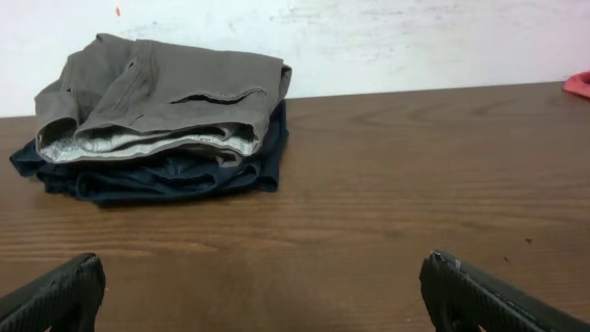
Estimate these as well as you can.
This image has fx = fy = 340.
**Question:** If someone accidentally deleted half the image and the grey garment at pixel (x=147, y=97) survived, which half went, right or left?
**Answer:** Right.

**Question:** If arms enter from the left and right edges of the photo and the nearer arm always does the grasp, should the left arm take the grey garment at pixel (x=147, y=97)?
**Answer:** Yes.

